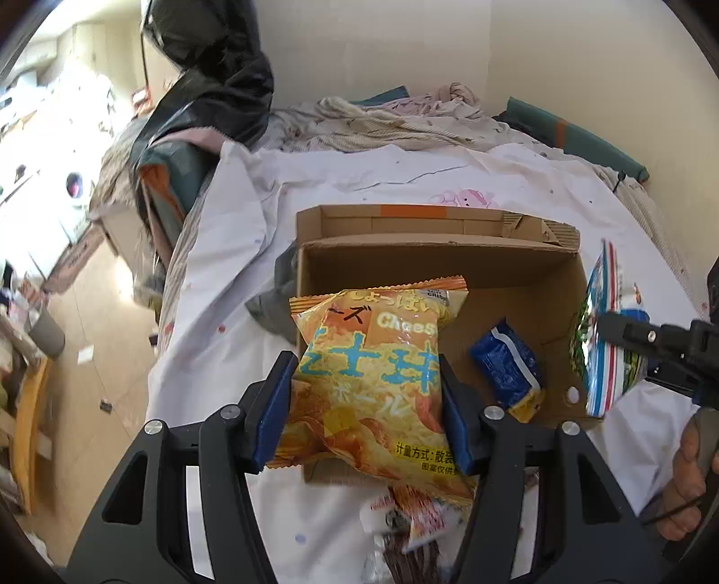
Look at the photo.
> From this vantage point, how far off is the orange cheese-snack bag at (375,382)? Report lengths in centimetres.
around 8.5 centimetres
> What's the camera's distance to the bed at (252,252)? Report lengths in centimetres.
around 40.9 centimetres
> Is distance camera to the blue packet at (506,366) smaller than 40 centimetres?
yep
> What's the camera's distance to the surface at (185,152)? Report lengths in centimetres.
around 36.5 centimetres
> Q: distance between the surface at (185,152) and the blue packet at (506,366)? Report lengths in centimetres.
around 56.5 centimetres
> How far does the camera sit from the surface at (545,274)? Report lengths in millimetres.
around 273 millimetres
